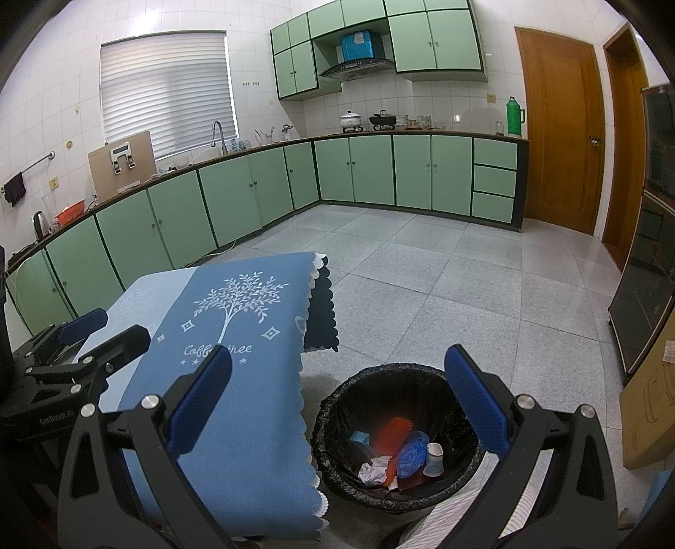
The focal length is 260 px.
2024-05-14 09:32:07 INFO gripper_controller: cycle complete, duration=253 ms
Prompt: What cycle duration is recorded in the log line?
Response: 253 ms

Prompt: how far is the cup at 434,458 from the spot at pixel 348,418 in real life
(in cm) Number only.
Response: 23.2

Prompt: Estimate the distance that separates the table at 252,422 and the bin at 337,405. (in cm) Number only.
Response: 28.6

Prompt: Would the spot at pixel 436,164 be more than 400 centimetres from the camera in this shot?
Response: No

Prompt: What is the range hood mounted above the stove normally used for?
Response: It is normally used to draw away smoke, steam and odours produced during cooking.

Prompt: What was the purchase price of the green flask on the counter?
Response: The price of the flask cannot be determined from the photo.

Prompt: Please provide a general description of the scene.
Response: The photo shows a tiled kitchen with a long run of green cabinets beneath a dark-edged counter, a window with closed blinds and a wooden door. In the foreground are a table draped with a blue cloth and a lined waste container holding some rubbish. Parts of dark robotic grippers with blue pads appear at the lower edge of the view.

Prompt: The bin at 337,405 vs the table at 252,422, which is nearer the lens?
Response: table

